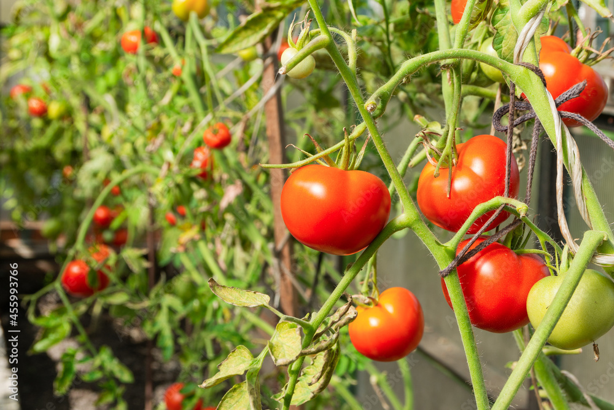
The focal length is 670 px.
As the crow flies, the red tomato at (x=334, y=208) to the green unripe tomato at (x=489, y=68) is 187 millimetres.
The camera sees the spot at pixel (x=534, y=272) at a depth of 447 millimetres.
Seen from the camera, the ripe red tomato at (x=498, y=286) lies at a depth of 437 millimetres.
